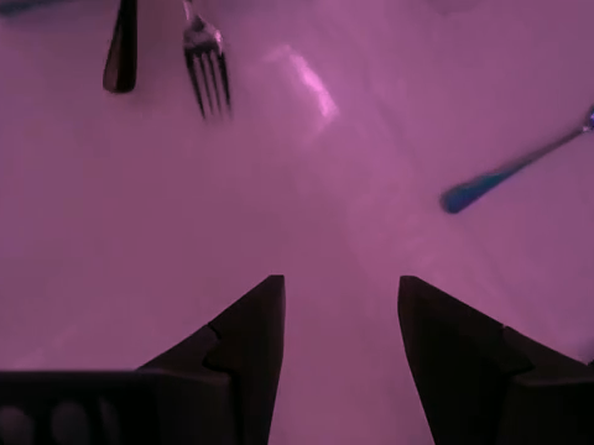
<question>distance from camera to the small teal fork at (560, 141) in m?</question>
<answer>0.291 m</answer>
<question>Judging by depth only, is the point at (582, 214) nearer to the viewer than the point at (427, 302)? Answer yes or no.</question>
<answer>no</answer>
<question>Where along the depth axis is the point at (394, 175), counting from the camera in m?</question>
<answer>0.284 m</answer>
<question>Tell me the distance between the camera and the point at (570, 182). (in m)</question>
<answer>0.295 m</answer>
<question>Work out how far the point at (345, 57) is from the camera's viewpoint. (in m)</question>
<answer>0.274 m</answer>
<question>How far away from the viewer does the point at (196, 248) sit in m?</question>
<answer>0.280 m</answer>
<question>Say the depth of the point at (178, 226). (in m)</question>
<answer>0.277 m</answer>
